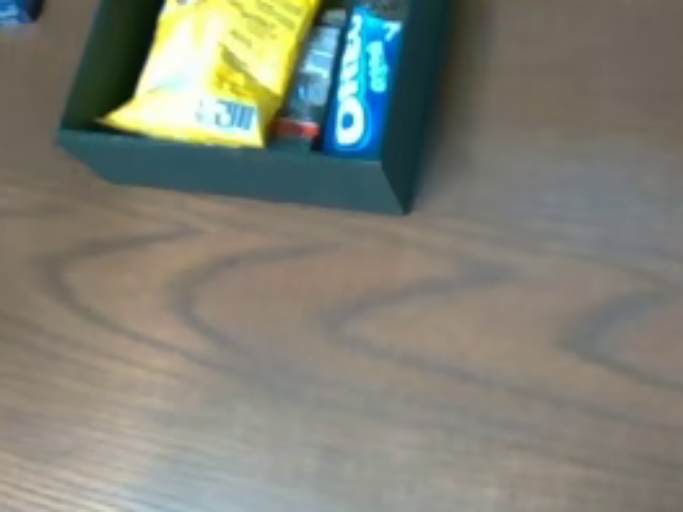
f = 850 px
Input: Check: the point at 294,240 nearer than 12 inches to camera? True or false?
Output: false
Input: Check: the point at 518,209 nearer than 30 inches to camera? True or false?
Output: true
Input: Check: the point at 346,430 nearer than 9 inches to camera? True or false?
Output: false
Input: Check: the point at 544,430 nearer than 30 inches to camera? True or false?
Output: true
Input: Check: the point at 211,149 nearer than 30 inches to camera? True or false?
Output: true
